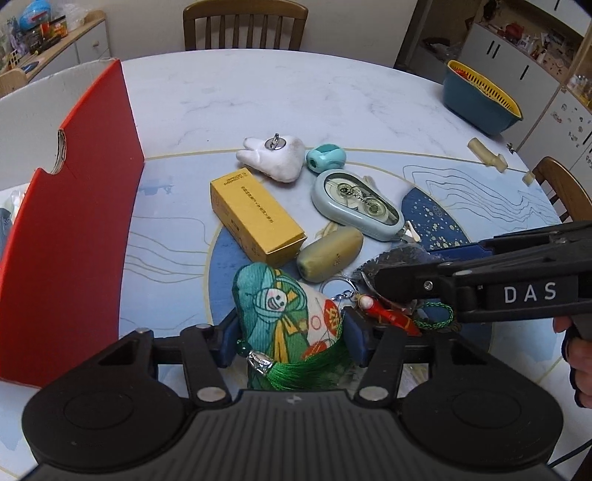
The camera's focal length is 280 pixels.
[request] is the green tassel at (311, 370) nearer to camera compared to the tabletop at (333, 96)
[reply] Yep
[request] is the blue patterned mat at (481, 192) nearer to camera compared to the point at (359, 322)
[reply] Nope
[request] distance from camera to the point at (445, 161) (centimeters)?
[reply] Approx. 30.4cm
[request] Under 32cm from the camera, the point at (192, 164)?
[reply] Yep
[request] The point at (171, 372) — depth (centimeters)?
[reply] Approx. 14.2cm
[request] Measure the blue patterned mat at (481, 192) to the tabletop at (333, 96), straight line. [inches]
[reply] Approx. 9.2in
